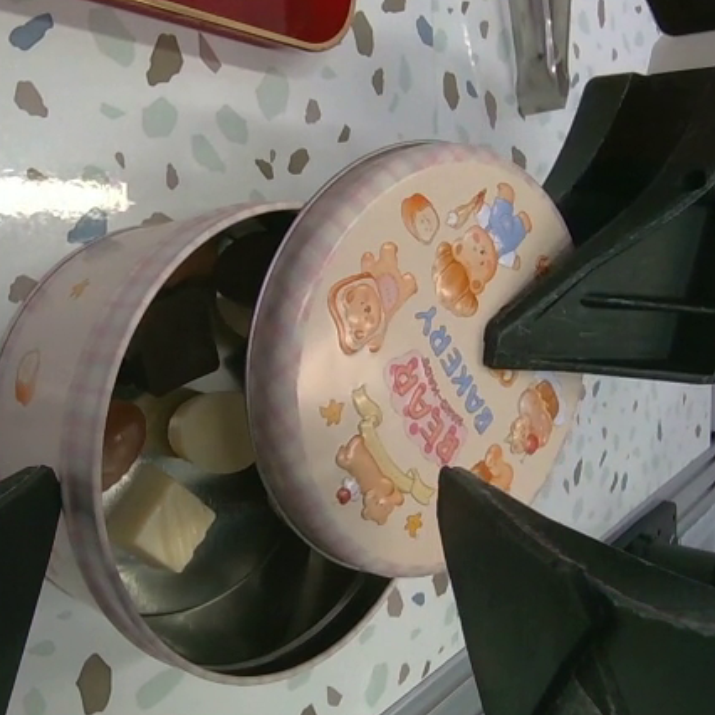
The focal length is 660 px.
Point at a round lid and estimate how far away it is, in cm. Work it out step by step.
Location: (373, 393)
Endpoints: (394, 149), (430, 573)
Apparent size = √((430 - 394)² + (573 - 149)²) = 426 px
True size ≈ 12.5 cm
Distance from the camera = focal length · true size / apparent size = 660 · 12.5 / 426 = 19.4 cm
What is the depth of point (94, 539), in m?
0.142
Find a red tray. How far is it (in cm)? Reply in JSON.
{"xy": [294, 4], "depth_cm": 25.7}
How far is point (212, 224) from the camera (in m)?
0.159
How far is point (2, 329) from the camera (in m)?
0.189
